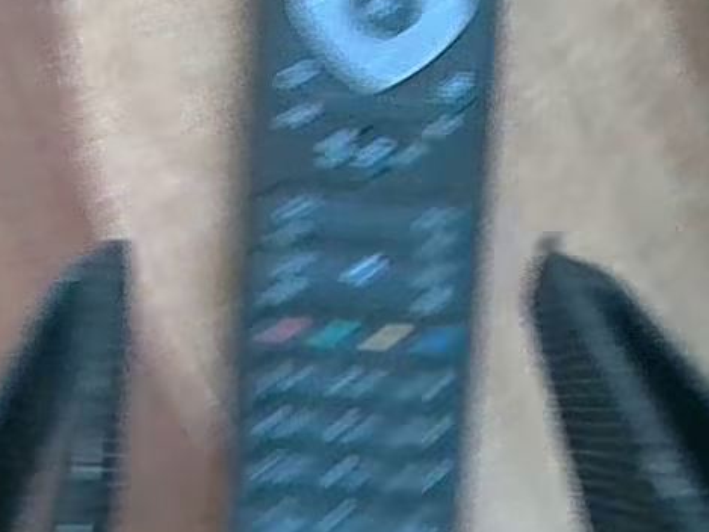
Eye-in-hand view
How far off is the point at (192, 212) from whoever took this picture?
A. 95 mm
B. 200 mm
B. 200 mm
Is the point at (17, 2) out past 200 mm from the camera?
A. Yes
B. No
A. Yes
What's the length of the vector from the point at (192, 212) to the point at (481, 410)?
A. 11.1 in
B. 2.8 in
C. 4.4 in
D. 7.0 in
B. 2.8 in
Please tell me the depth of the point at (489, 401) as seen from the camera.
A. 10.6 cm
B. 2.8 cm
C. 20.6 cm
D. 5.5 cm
C. 20.6 cm
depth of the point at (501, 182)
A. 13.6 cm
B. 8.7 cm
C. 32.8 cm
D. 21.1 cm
D. 21.1 cm
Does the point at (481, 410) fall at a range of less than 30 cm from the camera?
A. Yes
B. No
A. Yes
